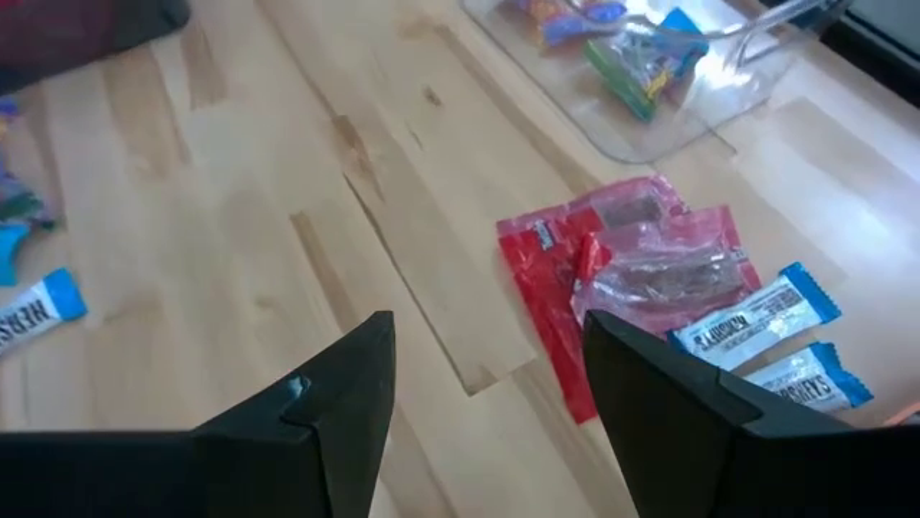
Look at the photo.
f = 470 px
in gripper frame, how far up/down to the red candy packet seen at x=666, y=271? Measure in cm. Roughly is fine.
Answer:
4 centimeters down
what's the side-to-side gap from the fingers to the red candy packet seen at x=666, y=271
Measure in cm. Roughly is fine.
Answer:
10 centimeters to the right
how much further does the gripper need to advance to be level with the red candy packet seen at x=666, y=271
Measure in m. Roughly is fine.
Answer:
roughly 0.14 meters
